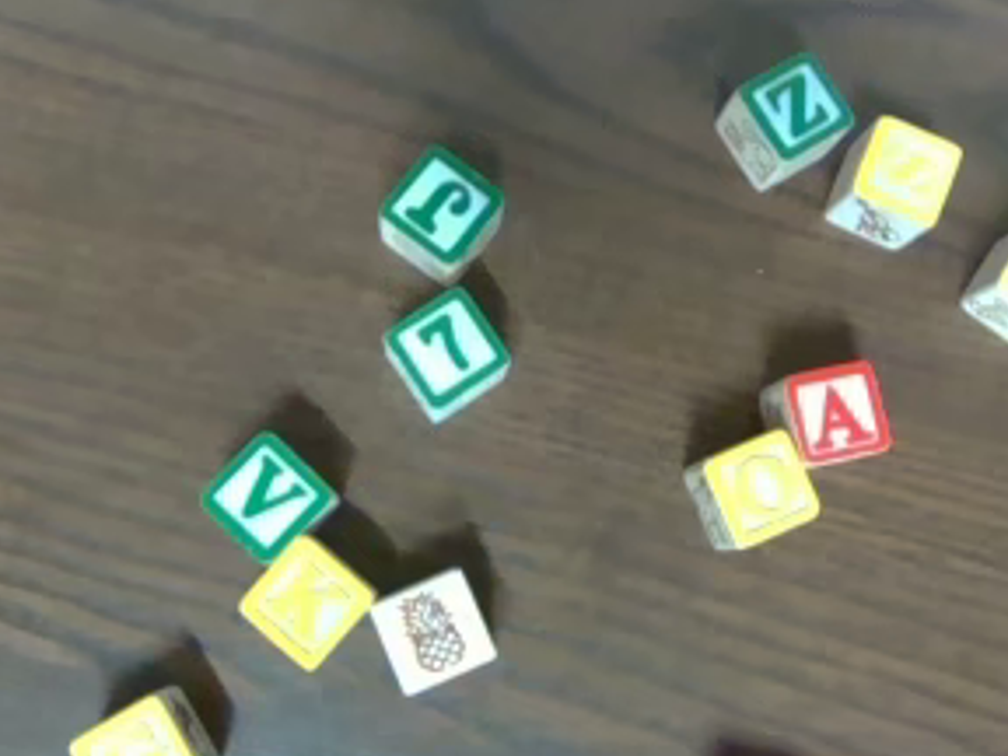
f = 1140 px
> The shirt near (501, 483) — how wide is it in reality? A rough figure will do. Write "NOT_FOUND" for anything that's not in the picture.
NOT_FOUND
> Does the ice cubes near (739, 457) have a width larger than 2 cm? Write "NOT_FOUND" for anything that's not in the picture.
NOT_FOUND
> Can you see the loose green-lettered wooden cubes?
Yes.
